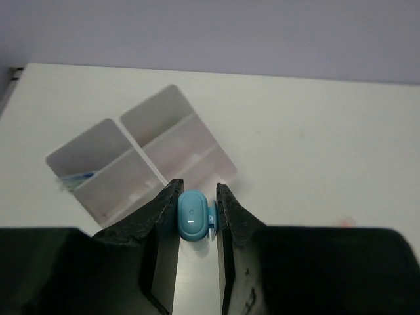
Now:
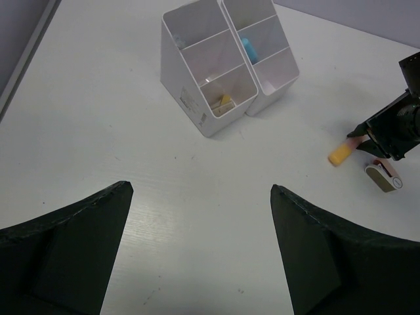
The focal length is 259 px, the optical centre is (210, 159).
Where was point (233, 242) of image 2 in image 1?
out of view
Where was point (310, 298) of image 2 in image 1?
on the gripper
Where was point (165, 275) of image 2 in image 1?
out of view
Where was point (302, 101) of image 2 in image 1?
[260, 189]
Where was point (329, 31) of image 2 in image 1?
[290, 91]
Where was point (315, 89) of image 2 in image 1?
[277, 169]
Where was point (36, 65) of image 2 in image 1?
out of view
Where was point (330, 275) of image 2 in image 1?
on the gripper
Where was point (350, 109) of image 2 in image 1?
[325, 187]
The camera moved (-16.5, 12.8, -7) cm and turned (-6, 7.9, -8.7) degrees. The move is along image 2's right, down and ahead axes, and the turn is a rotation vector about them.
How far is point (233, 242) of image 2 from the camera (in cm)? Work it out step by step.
Same point in image 1: out of view, so can't triangulate
Estimated depth ≈ 39.0 cm
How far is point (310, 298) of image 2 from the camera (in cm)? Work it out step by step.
Same point in image 1: it moves with the camera, so can't triangulate
Estimated depth ≈ 9.1 cm
